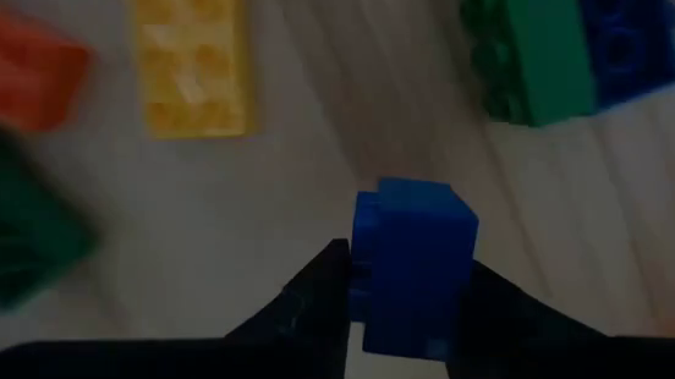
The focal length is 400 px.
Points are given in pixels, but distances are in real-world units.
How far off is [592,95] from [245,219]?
127 mm

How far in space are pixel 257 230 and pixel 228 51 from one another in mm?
68

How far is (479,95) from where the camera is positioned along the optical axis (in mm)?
144

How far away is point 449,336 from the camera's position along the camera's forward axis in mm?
82

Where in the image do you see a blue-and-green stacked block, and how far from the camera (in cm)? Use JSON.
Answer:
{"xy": [566, 39], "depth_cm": 10.9}

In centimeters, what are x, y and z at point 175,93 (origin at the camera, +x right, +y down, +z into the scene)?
(-5.2, -3.1, 12.9)

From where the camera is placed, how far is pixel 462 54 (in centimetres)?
14.1

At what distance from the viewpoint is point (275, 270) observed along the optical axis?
163 mm

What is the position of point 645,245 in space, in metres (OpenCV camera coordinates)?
(0.125, 0.023, 0.154)

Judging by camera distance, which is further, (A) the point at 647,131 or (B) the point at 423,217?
(A) the point at 647,131

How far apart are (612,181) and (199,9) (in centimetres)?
16.0

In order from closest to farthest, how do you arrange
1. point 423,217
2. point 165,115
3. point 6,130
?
point 423,217
point 165,115
point 6,130

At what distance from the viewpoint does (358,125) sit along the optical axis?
148 millimetres

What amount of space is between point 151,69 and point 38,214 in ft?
0.215

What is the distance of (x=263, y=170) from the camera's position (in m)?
0.154

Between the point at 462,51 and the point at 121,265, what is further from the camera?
the point at 121,265

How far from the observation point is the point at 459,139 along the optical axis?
5.83 inches

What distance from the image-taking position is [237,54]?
0.413ft

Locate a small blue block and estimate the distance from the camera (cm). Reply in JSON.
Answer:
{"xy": [411, 263], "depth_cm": 7.7}
